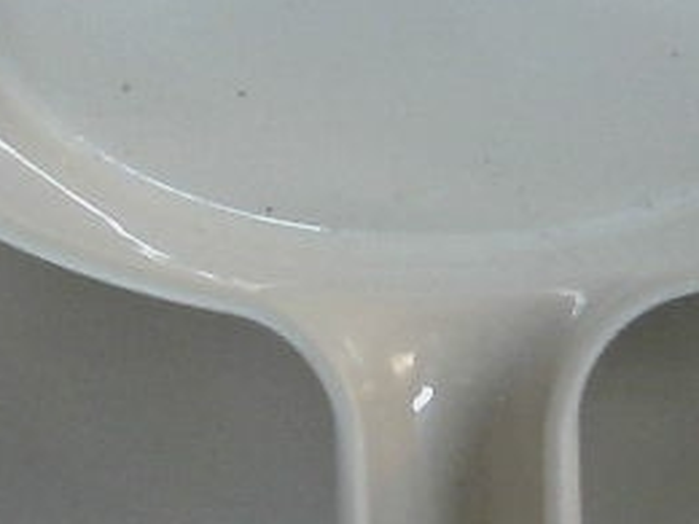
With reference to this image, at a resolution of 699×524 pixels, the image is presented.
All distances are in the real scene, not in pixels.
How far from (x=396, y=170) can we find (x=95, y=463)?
0.081m

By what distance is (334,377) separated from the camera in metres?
0.155

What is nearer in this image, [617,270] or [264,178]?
[617,270]

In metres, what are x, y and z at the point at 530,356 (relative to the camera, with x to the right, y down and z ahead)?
(0.023, 0.012, 0.157)

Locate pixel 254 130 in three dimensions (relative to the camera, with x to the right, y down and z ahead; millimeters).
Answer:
(-17, -24, 233)

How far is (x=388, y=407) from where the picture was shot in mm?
157

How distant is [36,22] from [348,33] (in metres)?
0.056

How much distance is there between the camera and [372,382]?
0.518 ft

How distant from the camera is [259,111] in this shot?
23.3 cm

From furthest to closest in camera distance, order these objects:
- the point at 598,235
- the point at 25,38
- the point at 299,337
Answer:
1. the point at 25,38
2. the point at 598,235
3. the point at 299,337

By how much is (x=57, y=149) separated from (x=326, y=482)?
0.079 meters

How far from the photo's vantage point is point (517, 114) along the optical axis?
0.745 ft

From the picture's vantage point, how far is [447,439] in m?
0.158

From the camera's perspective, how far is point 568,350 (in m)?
0.154

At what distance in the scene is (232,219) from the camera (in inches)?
9.07

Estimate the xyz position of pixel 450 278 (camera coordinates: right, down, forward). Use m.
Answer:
(0.013, 0.002, 0.162)

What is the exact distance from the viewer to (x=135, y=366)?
23.9 centimetres

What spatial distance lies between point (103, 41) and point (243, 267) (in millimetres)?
62

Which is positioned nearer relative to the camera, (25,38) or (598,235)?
(598,235)

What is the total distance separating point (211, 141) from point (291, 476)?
6.4 centimetres

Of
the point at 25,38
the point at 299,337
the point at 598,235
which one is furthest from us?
the point at 25,38

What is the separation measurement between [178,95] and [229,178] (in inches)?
0.70
